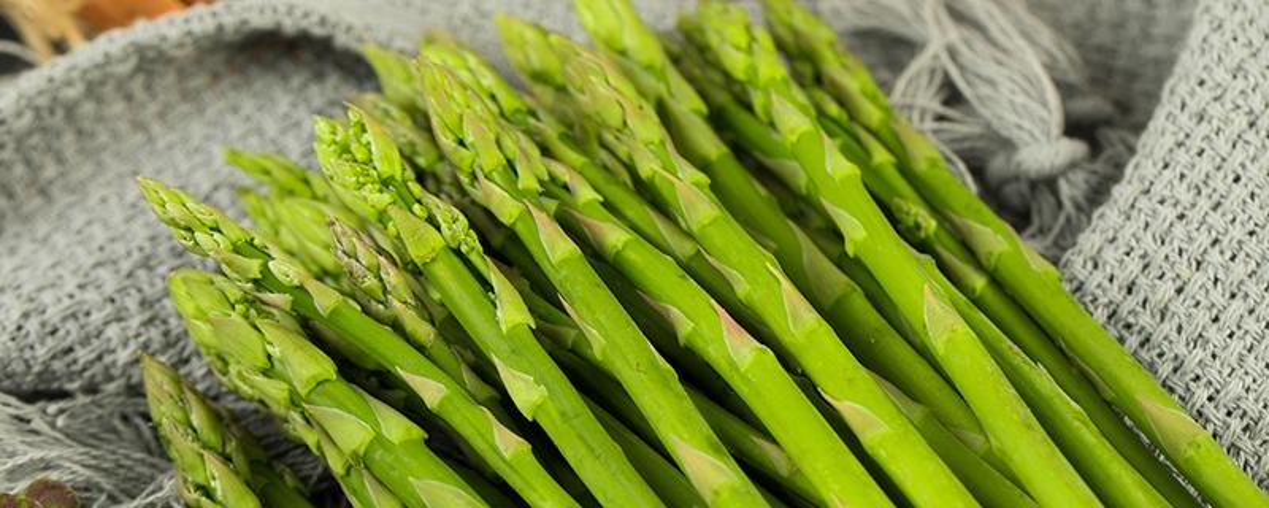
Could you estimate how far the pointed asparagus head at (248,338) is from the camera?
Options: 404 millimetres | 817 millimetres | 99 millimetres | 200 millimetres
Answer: 404 millimetres
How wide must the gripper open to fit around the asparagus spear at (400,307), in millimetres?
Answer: 11 millimetres
